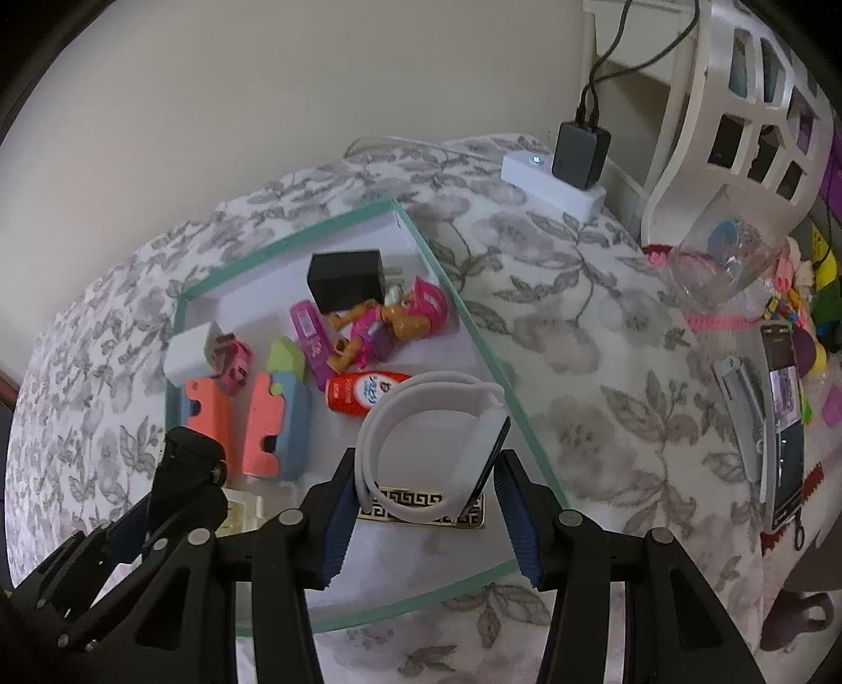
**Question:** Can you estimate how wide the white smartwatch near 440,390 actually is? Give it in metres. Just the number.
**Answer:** 0.046

